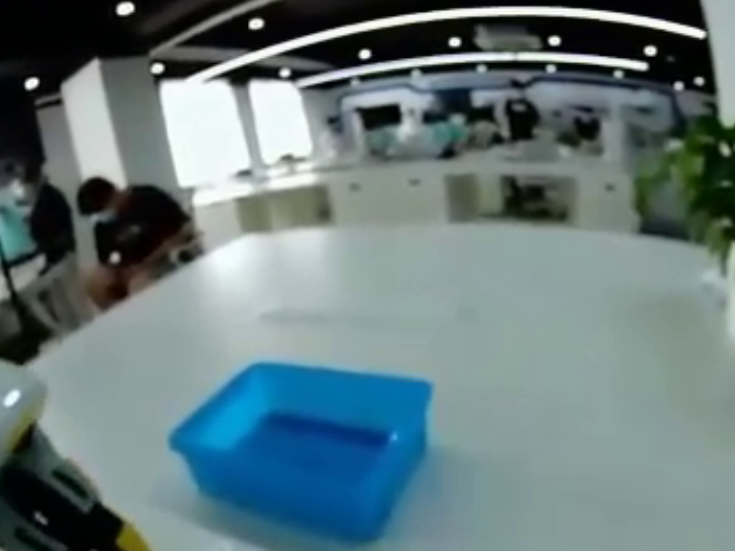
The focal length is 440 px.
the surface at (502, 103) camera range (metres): 4.665
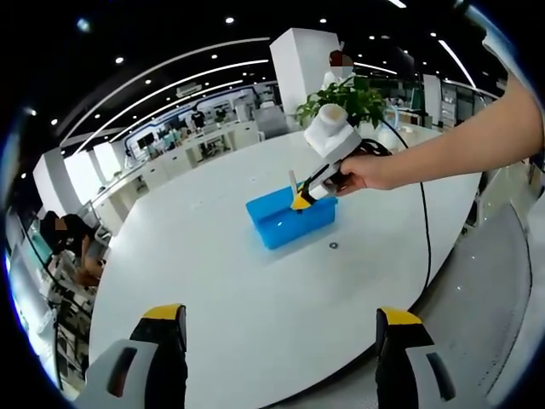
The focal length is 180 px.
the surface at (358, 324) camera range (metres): 0.206
